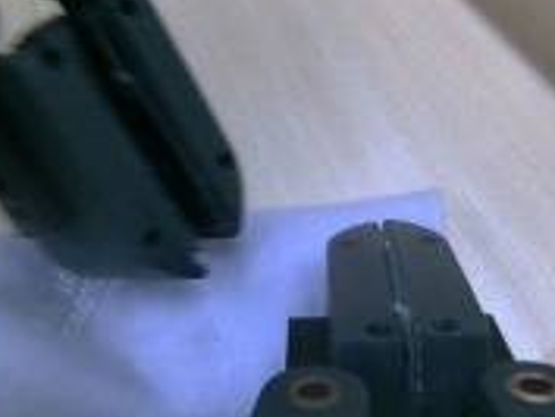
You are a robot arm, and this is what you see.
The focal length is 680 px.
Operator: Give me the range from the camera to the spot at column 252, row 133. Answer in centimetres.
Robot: 16.4 cm
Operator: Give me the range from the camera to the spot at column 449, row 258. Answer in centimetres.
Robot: 9.1 cm
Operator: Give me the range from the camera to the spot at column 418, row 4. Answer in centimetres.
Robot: 18.1 cm
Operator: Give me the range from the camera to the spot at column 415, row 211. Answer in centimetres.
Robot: 14.1 cm
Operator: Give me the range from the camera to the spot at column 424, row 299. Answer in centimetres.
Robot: 8.2 cm
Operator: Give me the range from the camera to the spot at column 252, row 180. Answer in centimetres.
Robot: 15.6 cm
